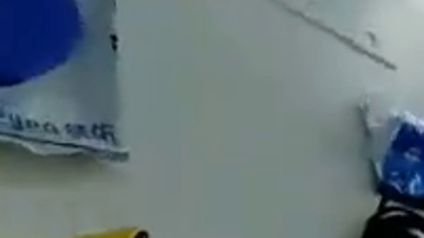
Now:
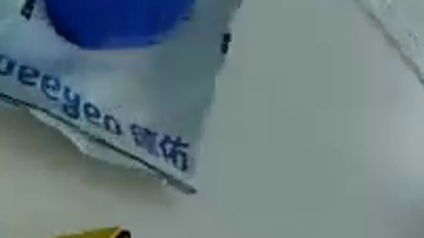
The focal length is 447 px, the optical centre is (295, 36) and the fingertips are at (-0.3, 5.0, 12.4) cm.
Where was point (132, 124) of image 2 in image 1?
[66, 124]
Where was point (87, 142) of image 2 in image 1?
[37, 144]
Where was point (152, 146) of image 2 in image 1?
[86, 134]
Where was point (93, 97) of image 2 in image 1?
[31, 114]
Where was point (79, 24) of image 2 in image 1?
[3, 69]
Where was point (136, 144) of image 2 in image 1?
[72, 136]
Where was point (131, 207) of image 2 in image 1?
[88, 184]
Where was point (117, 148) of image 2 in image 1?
[59, 143]
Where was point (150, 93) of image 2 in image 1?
[72, 99]
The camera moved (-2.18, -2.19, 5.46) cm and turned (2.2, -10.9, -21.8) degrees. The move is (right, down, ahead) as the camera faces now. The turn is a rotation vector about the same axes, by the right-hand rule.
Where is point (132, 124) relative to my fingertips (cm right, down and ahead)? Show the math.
Match in image 1: (66, 124)
Lens distortion: too large to triangulate
Depth by eye: about 17.1 cm
Right of the camera: about -6.6 cm
Down from the camera: about 3.6 cm
From the fingertips = (right, down, depth) - fingertips = (-6.6, 3.6, 17.1) - (-0.3, 5.0, 12.4) = (-6.3, -1.4, 4.7) cm
Between the fingers? no
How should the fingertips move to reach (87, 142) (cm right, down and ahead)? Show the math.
Match in image 1: (37, 144)
Lens distortion: too large to triangulate
Depth by eye: about 14.6 cm
Right of the camera: about -7.5 cm
Down from the camera: about 3.8 cm
From the fingertips = (right, down, depth) - fingertips = (-7.5, 3.8, 14.6) - (-0.3, 5.0, 12.4) = (-7.2, -1.2, 2.2) cm
Between the fingers? no
